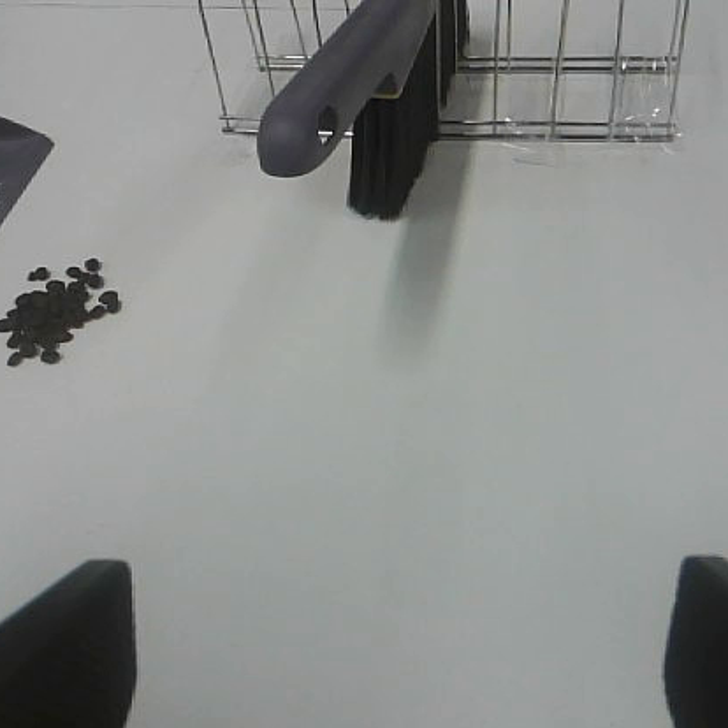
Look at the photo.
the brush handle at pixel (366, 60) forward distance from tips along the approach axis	32.0 centimetres.
